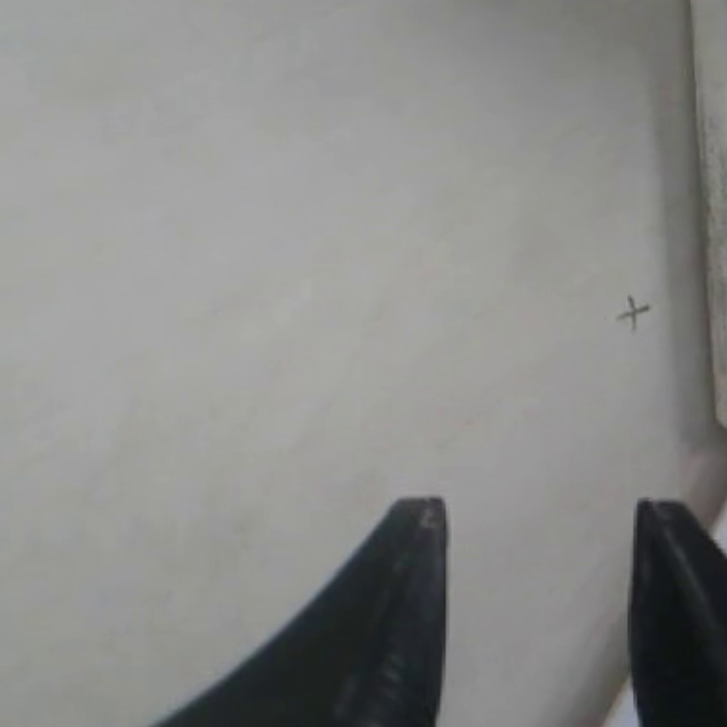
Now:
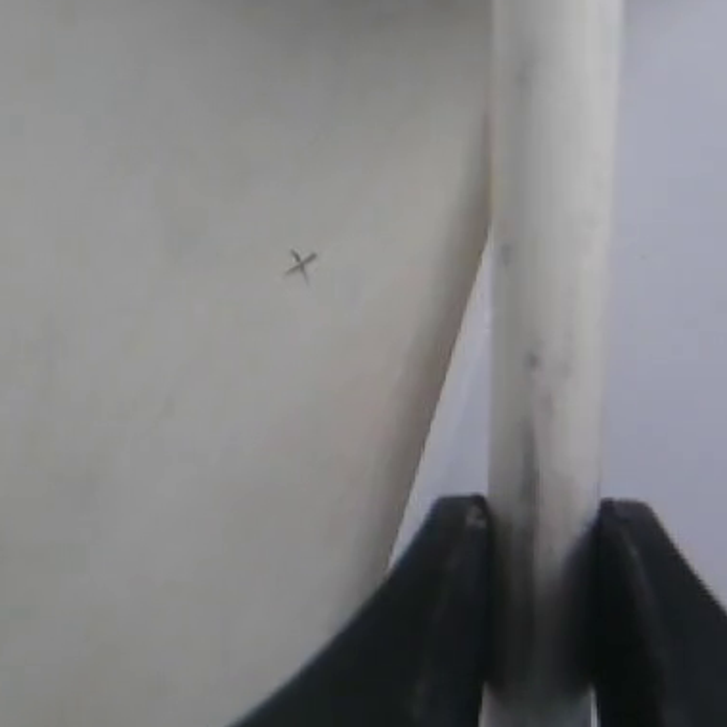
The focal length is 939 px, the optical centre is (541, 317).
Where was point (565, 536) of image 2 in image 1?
moved
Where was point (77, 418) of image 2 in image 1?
[374, 409]
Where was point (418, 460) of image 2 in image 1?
hidden
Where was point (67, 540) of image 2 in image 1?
[317, 543]
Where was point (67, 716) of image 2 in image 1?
out of view
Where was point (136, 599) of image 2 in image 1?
hidden
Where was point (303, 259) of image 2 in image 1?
[637, 307]
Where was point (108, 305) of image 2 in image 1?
[445, 299]
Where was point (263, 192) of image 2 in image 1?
[620, 234]
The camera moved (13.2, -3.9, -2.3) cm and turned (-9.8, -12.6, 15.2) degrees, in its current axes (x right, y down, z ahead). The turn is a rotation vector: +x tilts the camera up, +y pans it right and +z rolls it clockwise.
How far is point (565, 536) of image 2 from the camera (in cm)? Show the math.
In image 1: it moved, so can't triangulate
Depth by eye ≈ 10.4 cm
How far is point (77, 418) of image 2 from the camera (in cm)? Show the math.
In image 1: (374, 409)
Lens distortion: small
Corrected for the turn = (374, 409) rotated by (9.8, 12.6, -15.2) degrees = (589, 262)
Disparity in x = 589 - 77 = 512 px
Pixels from centre = 589 - 541 = 48 px
Depth = (focal length × move right - pixels from centre × move ahead) / disparity = (939 × 13.2 - 48 × (-2.3)) / 512 = (12394.8 - (-110.4)) / 512 = 12505.2 / 512 = 24.4 cm
